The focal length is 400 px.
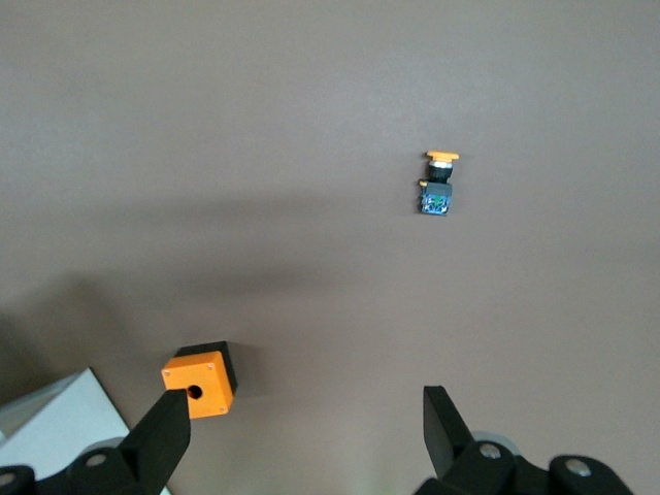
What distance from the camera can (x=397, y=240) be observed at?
0.539 m

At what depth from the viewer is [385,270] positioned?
549mm

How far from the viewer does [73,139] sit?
514 millimetres

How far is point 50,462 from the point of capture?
466mm

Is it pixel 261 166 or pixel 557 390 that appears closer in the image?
pixel 261 166

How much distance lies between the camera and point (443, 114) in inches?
19.68

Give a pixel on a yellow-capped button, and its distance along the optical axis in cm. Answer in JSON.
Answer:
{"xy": [437, 186], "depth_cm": 49.3}

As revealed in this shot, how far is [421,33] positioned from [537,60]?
0.147m

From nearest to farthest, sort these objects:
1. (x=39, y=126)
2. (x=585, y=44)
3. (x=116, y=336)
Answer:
(x=585, y=44) → (x=39, y=126) → (x=116, y=336)

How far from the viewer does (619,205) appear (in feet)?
1.718

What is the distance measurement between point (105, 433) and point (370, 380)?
1.268 ft

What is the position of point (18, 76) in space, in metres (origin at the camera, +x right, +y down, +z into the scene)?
(-0.394, -0.216, 0.496)

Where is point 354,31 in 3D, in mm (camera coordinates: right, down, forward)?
(26, -263, 478)

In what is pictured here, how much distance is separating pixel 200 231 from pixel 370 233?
23.0cm

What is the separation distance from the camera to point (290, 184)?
0.523 m

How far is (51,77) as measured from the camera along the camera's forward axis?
49.6cm

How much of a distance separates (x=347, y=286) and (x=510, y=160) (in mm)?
271

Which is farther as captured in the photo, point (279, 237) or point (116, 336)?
point (116, 336)
